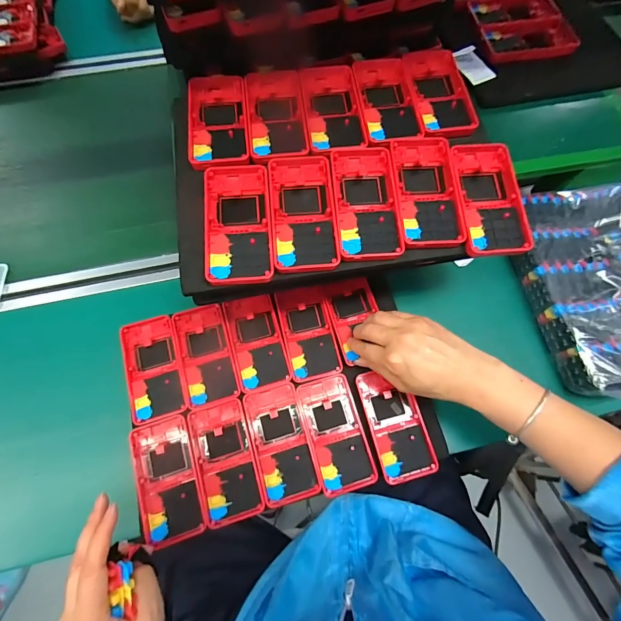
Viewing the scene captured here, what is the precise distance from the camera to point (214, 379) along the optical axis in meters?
0.41

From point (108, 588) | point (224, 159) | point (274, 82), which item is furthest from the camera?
point (274, 82)

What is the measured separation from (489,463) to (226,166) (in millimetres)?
673

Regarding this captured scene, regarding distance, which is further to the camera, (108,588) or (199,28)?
(199,28)

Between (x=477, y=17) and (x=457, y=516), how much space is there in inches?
29.49

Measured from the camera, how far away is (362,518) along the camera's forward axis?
471 millimetres

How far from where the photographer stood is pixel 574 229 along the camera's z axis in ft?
1.53

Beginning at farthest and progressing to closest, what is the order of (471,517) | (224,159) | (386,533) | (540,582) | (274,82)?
(540,582) → (471,517) → (386,533) → (274,82) → (224,159)

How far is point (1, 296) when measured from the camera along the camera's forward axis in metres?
0.46

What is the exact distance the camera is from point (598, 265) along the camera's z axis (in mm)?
442

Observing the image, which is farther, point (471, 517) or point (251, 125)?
point (471, 517)

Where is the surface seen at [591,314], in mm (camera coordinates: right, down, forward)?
(343, 4, 415)

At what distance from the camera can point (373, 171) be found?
0.36m

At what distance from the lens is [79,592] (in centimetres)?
26.6

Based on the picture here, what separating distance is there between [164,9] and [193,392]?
42.7 centimetres

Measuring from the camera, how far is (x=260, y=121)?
1.237 feet

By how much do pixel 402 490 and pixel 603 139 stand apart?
0.58 meters

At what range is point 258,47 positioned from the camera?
44.6 centimetres

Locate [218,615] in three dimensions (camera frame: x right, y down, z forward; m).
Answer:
(-0.132, 0.440, 0.489)

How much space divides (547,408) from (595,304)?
195mm

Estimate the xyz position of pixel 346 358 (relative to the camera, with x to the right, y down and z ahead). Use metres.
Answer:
(0.044, 0.059, 0.415)

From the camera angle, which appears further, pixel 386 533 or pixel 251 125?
pixel 386 533

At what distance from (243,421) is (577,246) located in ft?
1.60
